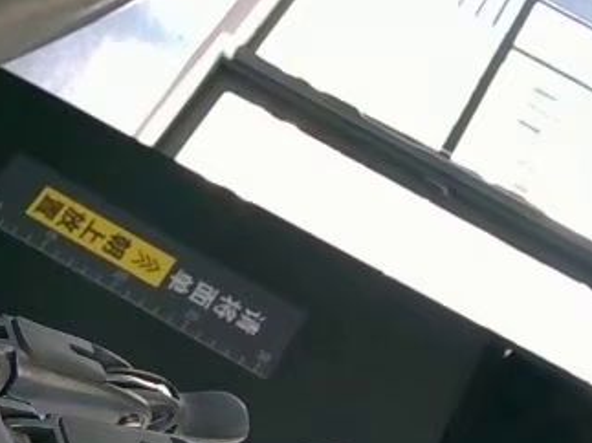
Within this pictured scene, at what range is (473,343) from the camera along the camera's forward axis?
1.452ft

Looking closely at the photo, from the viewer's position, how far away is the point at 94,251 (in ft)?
1.473

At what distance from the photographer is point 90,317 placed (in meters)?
0.434

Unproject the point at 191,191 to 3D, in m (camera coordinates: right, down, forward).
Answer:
(-0.061, -0.017, 0.470)

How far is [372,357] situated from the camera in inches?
17.20

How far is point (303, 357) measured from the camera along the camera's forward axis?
17.12 inches

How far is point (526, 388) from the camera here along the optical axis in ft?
1.418

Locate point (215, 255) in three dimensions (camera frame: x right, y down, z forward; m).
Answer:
(-0.046, 0.020, 0.455)

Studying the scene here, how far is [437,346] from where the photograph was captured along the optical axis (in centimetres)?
44.1

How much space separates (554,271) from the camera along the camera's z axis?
8.796ft

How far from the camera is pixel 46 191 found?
1.510 ft

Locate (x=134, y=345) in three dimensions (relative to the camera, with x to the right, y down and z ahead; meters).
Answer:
(-0.087, 0.068, 0.430)
